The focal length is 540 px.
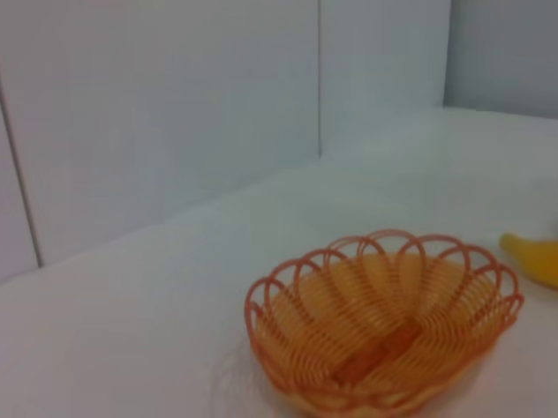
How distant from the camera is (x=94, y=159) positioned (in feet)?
1.506

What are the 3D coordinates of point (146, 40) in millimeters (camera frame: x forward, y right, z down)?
(467, -115, -146)

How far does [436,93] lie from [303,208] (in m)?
0.483

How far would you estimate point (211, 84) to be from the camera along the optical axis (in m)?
0.536

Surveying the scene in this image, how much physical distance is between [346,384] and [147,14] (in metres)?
0.343

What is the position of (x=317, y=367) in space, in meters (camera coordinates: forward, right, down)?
(0.311, 0.022, 0.091)

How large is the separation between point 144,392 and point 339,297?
0.433 feet

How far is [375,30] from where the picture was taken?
731 millimetres

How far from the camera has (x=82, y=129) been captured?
0.444 m

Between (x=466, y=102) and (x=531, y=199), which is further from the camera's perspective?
(x=466, y=102)

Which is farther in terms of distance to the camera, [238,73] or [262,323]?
[238,73]

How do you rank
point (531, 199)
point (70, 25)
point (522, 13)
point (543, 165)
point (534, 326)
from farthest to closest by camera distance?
point (522, 13), point (543, 165), point (531, 199), point (70, 25), point (534, 326)

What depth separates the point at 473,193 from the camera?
56.8cm

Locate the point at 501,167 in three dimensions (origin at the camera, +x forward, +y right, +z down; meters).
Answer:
(0.638, 0.261, -0.048)

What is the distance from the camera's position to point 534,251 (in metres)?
0.397

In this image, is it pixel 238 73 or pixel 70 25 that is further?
pixel 238 73

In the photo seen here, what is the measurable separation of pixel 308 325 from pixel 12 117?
0.265 m

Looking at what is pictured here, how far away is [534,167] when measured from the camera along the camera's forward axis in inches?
25.09

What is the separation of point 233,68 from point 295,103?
0.113 m

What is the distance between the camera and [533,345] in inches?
13.22

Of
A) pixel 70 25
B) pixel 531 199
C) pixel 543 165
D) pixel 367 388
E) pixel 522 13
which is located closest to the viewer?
pixel 367 388

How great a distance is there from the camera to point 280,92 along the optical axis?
2.024ft

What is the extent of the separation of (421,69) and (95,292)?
0.640 metres
